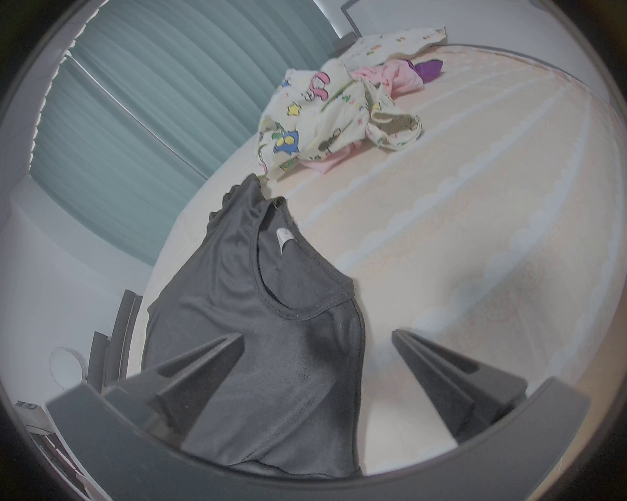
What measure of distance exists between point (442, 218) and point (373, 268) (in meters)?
0.068

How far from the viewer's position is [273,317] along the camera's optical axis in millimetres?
148

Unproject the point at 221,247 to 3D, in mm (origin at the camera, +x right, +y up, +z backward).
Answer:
(-164, 7, -282)

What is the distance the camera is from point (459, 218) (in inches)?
4.05

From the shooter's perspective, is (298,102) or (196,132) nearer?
(298,102)

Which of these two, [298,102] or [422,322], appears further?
[298,102]

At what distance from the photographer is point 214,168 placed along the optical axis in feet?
4.379

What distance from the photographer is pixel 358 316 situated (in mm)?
112

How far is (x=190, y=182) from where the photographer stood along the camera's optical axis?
1.347m

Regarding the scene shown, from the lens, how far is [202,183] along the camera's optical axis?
1.396 m

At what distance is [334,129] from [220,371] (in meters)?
0.241

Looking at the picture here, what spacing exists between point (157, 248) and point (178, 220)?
4.285ft

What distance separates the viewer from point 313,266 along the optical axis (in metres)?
0.156

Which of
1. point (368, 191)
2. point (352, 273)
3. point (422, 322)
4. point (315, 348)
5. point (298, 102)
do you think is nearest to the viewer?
point (422, 322)

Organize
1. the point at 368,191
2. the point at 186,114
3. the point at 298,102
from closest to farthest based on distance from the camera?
the point at 368,191
the point at 298,102
the point at 186,114

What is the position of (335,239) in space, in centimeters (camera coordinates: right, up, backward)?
(2.1, 1.0, -16.0)

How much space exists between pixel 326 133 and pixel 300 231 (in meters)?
0.123

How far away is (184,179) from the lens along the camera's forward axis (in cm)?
130.5

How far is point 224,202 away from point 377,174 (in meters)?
0.365

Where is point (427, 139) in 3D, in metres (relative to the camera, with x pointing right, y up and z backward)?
(0.136, 0.132, -0.155)

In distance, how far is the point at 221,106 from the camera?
3.252 ft

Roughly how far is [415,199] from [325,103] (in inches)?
6.36

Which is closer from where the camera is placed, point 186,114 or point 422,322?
point 422,322
